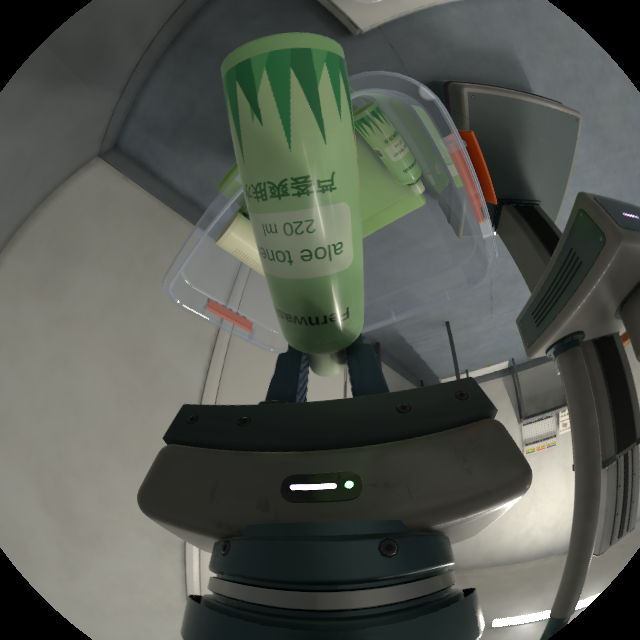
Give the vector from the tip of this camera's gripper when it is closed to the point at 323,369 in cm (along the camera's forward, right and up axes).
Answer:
(-2.4, -0.2, -1.6)

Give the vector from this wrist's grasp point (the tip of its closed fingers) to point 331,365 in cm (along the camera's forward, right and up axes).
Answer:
(-2.6, 0.2, -1.3)

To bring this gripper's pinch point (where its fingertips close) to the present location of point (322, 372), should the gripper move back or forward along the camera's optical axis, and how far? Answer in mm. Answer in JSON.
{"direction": "back", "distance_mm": 22}

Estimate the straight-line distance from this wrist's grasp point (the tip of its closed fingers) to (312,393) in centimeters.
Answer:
103.5

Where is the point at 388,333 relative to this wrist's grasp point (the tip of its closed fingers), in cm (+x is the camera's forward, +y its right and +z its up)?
(153.9, 50.3, -8.6)

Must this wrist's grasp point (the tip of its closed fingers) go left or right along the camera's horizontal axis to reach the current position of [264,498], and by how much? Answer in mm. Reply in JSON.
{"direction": "left", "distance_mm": 17}

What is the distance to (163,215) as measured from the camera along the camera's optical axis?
72.3cm

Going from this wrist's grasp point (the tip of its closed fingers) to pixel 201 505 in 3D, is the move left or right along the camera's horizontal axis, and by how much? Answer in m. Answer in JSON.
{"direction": "left", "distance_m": 0.033}

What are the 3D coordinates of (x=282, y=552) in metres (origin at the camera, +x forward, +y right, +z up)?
(0.026, -0.006, -0.040)

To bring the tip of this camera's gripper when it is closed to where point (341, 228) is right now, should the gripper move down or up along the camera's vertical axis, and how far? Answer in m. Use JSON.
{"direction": "up", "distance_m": 0.046}

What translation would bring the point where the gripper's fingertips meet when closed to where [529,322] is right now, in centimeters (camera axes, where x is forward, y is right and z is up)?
(13.9, 36.5, 0.9)

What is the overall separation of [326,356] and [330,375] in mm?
18

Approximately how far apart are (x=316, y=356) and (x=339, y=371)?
2.1 cm

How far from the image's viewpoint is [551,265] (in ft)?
0.723

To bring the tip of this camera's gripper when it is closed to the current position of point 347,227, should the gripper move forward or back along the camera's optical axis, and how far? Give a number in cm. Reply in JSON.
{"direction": "back", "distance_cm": 8.3}

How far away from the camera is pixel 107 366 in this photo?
0.465 meters

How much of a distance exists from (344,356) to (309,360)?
0.070ft

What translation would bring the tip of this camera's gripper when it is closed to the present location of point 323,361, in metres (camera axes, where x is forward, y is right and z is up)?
(-0.029, -0.002, -0.010)

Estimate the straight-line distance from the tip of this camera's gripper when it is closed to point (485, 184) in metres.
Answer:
0.214

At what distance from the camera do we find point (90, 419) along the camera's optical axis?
0.375 meters
